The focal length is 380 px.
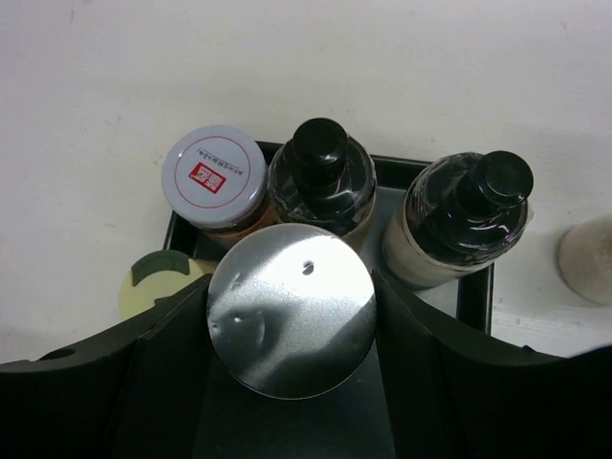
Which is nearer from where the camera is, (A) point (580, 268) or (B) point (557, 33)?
(A) point (580, 268)

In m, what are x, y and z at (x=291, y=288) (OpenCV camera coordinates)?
(-0.005, 0.018, 0.126)

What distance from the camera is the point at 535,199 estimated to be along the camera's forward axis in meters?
0.299

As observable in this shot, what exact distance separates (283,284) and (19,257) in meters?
0.297

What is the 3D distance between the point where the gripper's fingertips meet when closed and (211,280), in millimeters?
35

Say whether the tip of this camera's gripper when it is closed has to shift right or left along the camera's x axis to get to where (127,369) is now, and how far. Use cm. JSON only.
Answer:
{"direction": "left", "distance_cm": 3.0}

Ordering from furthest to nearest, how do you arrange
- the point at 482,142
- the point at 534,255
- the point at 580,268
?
the point at 482,142 → the point at 534,255 → the point at 580,268

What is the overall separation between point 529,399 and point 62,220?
359 mm

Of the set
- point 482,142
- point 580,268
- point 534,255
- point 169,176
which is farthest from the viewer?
point 482,142

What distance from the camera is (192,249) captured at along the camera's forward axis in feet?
0.987

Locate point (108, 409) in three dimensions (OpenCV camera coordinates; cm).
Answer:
(-3.6, 3.2, 6.6)

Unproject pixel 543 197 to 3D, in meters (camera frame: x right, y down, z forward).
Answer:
(0.189, -0.028, 0.299)

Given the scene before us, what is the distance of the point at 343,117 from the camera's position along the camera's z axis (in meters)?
0.326

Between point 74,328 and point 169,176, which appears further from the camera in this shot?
point 74,328

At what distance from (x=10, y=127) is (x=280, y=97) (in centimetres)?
25.0

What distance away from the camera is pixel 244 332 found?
124 mm

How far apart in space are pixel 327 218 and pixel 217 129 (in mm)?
87

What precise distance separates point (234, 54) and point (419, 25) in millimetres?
173

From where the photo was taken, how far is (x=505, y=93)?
0.323 meters

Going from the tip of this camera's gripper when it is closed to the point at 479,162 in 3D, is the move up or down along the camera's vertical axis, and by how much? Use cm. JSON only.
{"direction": "up", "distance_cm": 4.9}

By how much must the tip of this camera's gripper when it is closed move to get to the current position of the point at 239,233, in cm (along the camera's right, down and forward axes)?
(-3.7, -1.9, 8.3)

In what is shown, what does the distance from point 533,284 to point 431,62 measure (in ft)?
0.680

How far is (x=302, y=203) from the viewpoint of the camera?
0.192 meters

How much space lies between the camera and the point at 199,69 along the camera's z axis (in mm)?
346

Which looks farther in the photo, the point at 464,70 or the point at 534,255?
the point at 464,70

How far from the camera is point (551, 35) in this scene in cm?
33.5

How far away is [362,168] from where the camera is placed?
0.194m
